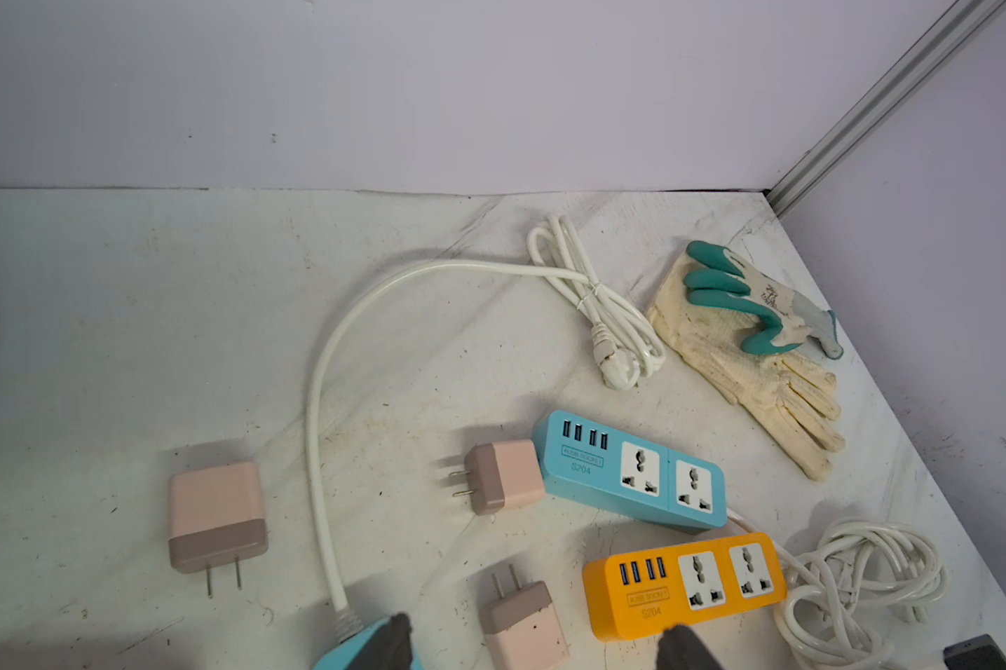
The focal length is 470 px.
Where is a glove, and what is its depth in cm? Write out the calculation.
Pixel: (779, 385)
Endpoints: (665, 279), (843, 446)
Span in pixels = √((843 - 665)² + (446 - 279)²) = 244 px
Physical span ≈ 24.7 cm
Depth = focal length · physical span / span in pixels = 470 · 24.7 / 244 = 47.6 cm
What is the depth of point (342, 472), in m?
0.303
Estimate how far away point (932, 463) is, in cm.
60.4
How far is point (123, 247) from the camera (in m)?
0.304
